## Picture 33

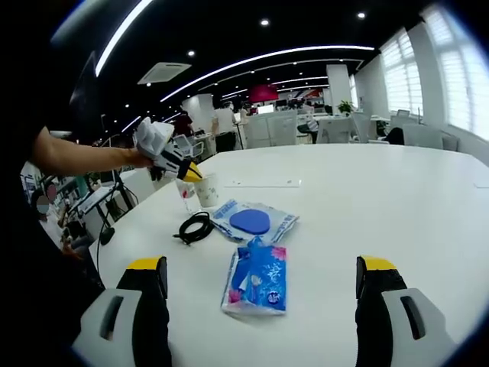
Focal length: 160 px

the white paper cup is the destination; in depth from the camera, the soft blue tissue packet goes farther
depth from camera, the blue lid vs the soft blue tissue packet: farther
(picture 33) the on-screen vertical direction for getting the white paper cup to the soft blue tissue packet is down
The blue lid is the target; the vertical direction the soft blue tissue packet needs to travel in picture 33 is up.
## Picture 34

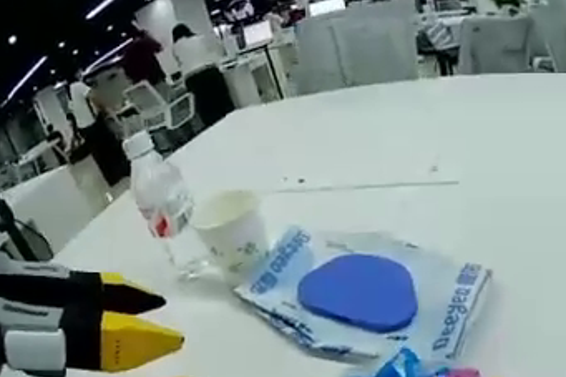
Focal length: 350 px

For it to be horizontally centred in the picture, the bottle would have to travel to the right.
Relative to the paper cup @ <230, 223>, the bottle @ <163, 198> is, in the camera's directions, 8.4 cm to the left, 2.7 cm up and 3.3 cm forward.
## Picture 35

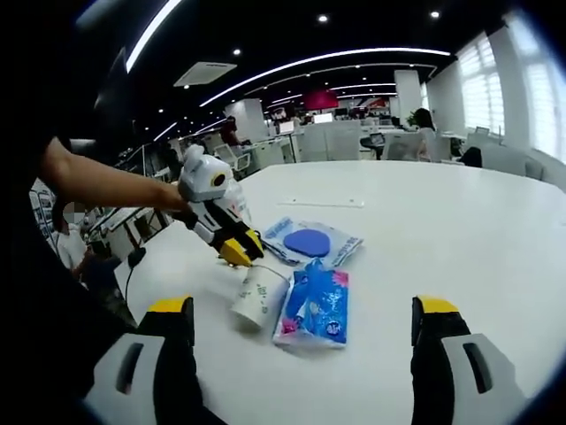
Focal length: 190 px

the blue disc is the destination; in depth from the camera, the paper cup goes farther
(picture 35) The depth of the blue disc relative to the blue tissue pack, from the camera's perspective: farther.
